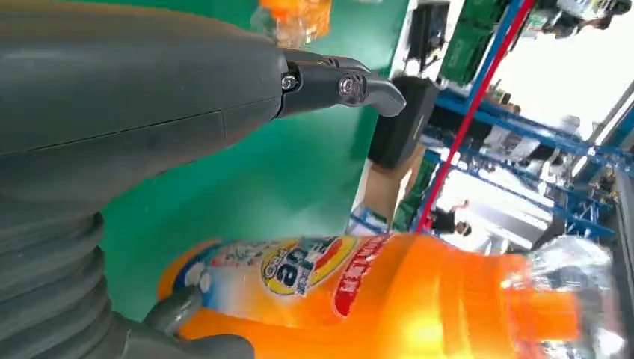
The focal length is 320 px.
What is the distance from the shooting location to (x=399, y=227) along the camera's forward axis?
299.5 cm

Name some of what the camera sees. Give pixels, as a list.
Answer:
- bottle [373,293]

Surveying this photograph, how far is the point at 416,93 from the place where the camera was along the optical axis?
0.83 metres

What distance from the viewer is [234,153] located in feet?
1.52
